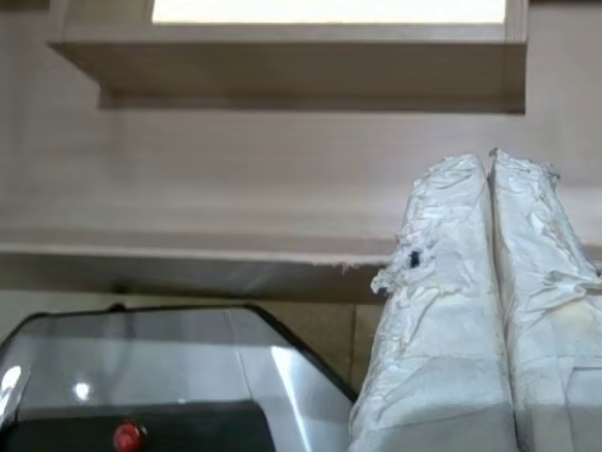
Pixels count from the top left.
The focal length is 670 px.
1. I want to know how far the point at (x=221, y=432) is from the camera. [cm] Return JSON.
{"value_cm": 61.6}
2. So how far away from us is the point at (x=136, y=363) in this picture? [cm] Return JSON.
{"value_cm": 65.0}
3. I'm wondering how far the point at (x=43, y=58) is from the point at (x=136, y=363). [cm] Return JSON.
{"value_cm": 33.4}
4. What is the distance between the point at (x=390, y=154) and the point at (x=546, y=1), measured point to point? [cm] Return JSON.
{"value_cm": 21.9}
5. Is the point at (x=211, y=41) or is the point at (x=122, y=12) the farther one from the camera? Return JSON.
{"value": "point at (x=122, y=12)"}
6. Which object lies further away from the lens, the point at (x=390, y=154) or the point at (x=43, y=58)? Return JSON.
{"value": "point at (x=43, y=58)"}
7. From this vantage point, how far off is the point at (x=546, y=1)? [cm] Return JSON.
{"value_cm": 61.8}
